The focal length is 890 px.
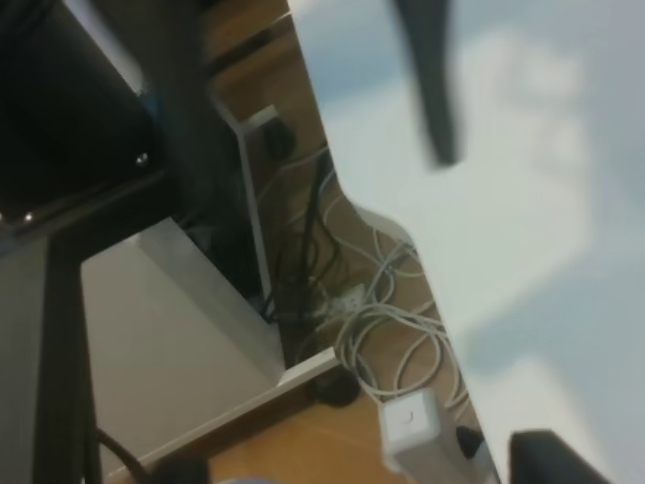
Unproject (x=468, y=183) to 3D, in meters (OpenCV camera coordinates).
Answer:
(0.066, -0.027, 0.403)

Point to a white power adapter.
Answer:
(421,442)

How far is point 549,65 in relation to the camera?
426 mm

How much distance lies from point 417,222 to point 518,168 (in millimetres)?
50

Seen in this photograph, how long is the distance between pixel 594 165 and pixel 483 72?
97 millimetres

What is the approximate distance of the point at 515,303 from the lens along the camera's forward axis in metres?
0.349

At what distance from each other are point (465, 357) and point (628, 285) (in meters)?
0.066

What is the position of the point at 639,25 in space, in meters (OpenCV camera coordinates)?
(0.146, -0.099, 0.412)

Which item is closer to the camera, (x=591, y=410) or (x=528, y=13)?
(x=591, y=410)

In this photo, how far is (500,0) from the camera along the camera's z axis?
0.478m

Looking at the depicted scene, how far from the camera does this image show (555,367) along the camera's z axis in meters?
0.322

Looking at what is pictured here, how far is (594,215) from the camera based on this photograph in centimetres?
35.6

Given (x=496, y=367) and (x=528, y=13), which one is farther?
(x=528, y=13)

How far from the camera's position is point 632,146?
14.52 inches

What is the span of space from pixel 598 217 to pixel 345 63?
209mm

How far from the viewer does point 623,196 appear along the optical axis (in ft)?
1.164

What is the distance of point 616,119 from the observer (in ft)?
1.258
